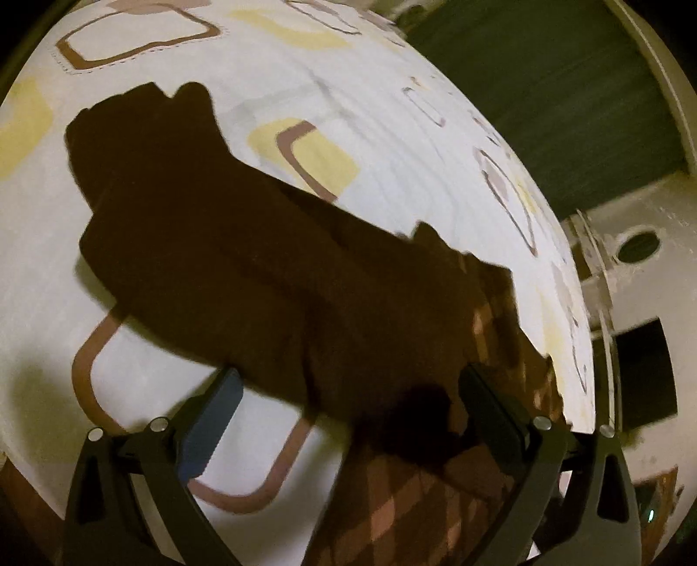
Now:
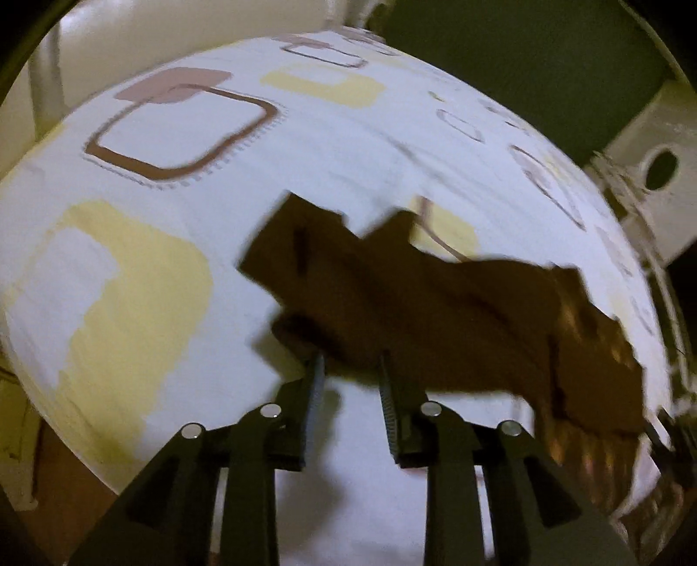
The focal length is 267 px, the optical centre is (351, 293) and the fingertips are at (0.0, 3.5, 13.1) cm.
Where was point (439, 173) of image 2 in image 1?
[350, 113]
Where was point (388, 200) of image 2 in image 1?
[254, 109]
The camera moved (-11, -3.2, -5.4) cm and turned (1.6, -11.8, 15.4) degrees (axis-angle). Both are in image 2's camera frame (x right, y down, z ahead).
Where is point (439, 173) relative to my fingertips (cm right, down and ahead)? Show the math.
Match in image 1: (350, 113)
Lens distortion: too large to triangulate
Depth ≈ 29.5 cm
Right of the camera ≈ 11.0 cm
Down from the camera ≈ -15.0 cm
Offset = (right, down, depth) - fingertips = (11.0, -15.0, 29.5) - (0.0, 3.5, 13.1) = (11.0, -18.5, 16.4) cm
Between the fingers? no
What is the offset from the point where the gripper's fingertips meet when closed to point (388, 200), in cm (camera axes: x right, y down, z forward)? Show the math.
Match in image 1: (254, 109)
Lens distortion: too large to triangulate
Depth ≈ 23.6 cm
Right of the camera ≈ 3.5 cm
Down from the camera ≈ -8.7 cm
Offset = (right, down, depth) - fingertips = (3.5, -8.7, 23.6) - (0.0, 3.5, 13.1) = (3.5, -12.2, 10.5) cm
Between the fingers? no
